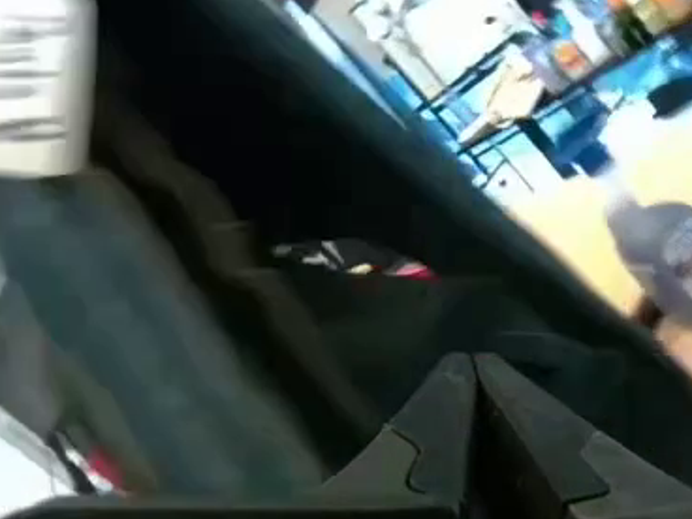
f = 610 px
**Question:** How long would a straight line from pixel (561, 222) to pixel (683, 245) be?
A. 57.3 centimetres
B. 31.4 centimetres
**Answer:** A. 57.3 centimetres

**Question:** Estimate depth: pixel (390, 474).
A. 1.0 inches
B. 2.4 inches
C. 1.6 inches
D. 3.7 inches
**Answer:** B. 2.4 inches

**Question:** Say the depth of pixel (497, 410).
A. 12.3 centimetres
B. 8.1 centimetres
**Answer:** B. 8.1 centimetres

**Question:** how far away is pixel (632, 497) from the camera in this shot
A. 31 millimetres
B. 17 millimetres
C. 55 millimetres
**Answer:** C. 55 millimetres

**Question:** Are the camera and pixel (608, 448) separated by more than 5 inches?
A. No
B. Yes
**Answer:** A. No

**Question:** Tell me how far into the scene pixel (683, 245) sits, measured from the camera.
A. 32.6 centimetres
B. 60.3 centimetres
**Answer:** B. 60.3 centimetres

